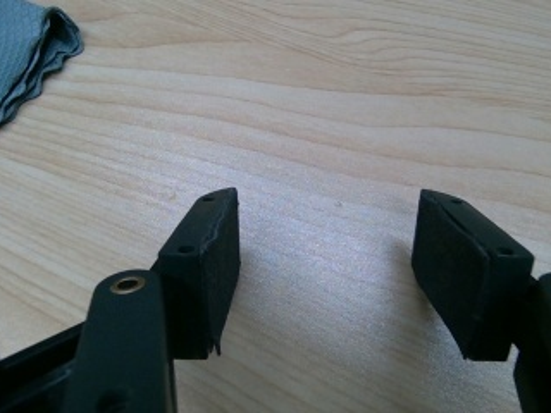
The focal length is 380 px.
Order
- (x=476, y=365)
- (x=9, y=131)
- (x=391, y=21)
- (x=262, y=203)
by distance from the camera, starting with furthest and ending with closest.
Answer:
(x=391, y=21)
(x=9, y=131)
(x=262, y=203)
(x=476, y=365)

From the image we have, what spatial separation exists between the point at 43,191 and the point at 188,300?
83 mm

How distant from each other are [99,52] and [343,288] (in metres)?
0.137

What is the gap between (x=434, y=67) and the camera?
0.145m

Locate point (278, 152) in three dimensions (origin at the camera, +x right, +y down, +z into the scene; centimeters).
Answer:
(0.1, -1.8, 12.7)

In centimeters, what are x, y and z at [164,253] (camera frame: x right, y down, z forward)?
(-2.0, 0.9, 6.8)

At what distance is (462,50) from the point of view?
0.491ft

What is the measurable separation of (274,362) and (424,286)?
43 mm

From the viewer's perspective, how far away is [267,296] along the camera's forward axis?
103mm

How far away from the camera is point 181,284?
2.72 inches

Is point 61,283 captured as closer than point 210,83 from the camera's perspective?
Yes

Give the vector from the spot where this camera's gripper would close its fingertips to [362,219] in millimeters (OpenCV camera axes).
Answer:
(11, -3, 1)

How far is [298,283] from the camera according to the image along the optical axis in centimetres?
10.4

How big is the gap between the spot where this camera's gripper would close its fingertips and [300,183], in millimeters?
18

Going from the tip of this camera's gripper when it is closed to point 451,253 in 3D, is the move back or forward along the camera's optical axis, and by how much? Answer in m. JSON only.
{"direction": "back", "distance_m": 0.038}

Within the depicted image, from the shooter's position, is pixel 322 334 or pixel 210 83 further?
pixel 210 83

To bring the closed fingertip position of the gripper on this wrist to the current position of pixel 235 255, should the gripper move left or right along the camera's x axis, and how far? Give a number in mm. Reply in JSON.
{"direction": "left", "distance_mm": 26}

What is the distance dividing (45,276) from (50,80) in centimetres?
8.4

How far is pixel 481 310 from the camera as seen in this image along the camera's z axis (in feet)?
0.214

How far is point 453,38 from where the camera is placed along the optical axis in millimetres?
154

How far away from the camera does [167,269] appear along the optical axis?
69 mm

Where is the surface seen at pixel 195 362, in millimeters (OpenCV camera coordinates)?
(-20, 39, 95)

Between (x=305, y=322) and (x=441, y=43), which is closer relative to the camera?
(x=305, y=322)

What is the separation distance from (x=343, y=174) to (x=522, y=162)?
6.1 centimetres

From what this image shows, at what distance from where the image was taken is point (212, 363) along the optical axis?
0.311ft

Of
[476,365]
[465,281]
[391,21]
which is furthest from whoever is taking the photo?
[391,21]

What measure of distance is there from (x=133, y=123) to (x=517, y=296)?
12.7cm
